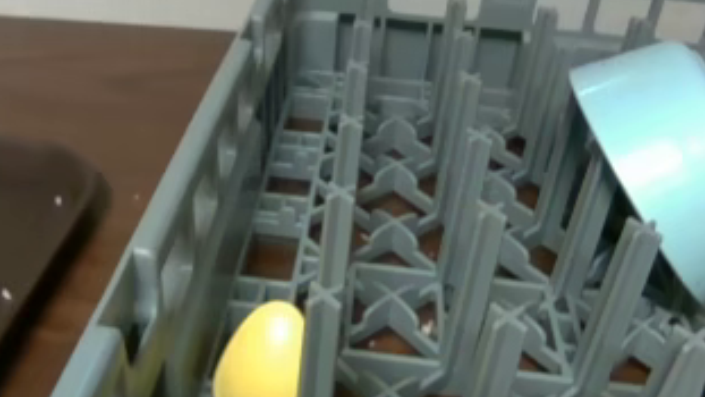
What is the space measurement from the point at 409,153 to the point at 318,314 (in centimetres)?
24.3

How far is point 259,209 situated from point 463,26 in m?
0.204

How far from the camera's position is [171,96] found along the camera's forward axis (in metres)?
0.499

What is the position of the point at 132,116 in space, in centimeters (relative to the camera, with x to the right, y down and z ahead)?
(-14.4, -5.4, 47.4)

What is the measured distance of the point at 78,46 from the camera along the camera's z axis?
551 millimetres

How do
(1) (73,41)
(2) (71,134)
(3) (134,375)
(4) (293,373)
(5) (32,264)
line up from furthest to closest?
(1) (73,41) → (2) (71,134) → (5) (32,264) → (4) (293,373) → (3) (134,375)

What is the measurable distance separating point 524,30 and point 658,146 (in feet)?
0.705

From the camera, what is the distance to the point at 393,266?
1.137 ft

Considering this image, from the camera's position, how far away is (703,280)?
11.66 inches

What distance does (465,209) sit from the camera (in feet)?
1.050

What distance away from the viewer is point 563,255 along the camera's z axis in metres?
0.333

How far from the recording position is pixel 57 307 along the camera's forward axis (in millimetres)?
328

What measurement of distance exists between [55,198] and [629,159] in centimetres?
28.7

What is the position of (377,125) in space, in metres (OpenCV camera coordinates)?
(0.015, -0.045, 0.457)

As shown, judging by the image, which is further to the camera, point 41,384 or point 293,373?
point 41,384

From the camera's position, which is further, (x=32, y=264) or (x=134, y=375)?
(x=32, y=264)

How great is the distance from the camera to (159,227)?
22.3 centimetres

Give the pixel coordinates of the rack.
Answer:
[207,182]
